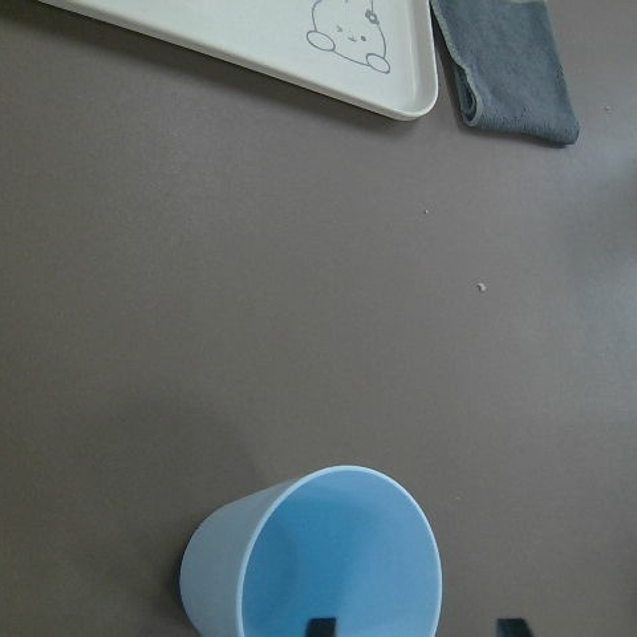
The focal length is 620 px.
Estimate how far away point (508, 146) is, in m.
0.44
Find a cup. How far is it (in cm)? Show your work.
Position in the image: (333, 543)
Edge pixels: (186, 551), (437, 551)
Size in the image = 437 - 186 = 251 px
Actual size ≈ 9.6 cm
Depth = focal length · actual size / size in the image = 620 · 9.6 / 251 = 23.7 cm
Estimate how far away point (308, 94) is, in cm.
34.7
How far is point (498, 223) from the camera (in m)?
0.41
